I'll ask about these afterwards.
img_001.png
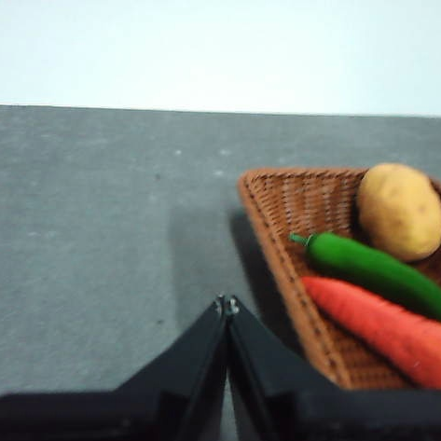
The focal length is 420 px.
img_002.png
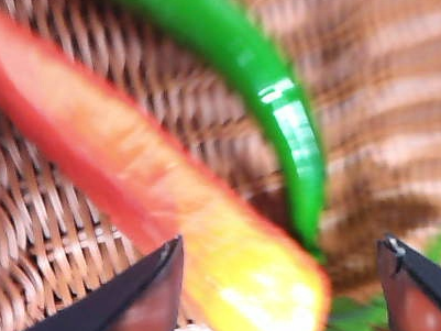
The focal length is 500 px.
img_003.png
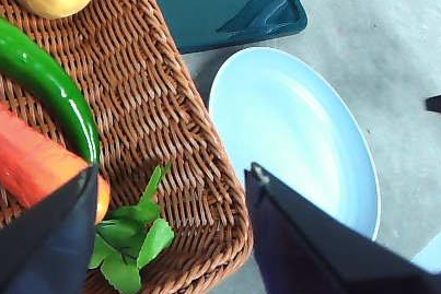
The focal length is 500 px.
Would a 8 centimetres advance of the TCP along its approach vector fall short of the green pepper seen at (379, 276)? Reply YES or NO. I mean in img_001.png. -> YES
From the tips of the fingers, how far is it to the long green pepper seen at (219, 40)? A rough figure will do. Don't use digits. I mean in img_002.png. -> Seven centimetres
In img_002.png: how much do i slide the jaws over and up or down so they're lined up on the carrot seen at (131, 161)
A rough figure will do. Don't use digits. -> Left by four centimetres, up by two centimetres
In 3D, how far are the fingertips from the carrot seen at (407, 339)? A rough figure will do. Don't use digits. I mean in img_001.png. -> Sixteen centimetres
